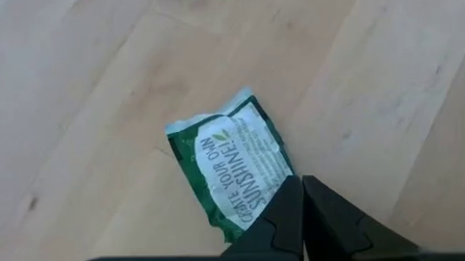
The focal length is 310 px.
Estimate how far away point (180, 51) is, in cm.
13.3
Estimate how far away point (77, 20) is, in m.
0.152
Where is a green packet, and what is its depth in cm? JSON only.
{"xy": [226, 143], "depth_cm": 11.1}
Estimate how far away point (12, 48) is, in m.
0.158
